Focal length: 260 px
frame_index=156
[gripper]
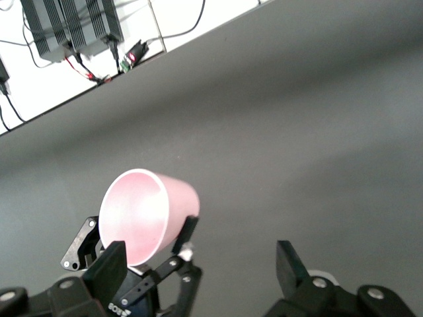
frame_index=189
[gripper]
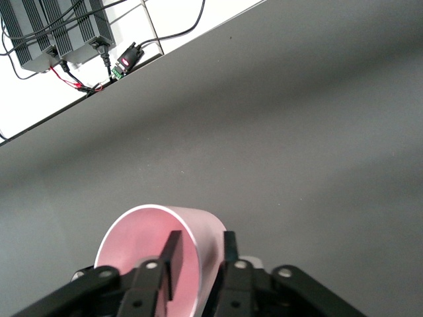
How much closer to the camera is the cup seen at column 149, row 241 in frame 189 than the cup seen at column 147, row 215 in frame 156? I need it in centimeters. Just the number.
5.0
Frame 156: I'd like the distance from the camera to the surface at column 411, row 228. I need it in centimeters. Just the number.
48.2
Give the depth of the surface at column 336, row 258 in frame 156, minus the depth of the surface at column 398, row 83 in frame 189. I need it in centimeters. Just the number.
10.9
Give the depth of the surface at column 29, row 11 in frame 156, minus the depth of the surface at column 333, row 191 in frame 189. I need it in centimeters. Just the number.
18.8
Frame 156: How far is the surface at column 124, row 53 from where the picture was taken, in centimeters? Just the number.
63.8
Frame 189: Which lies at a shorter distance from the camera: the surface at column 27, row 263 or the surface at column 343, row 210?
surface at column 343, row 210
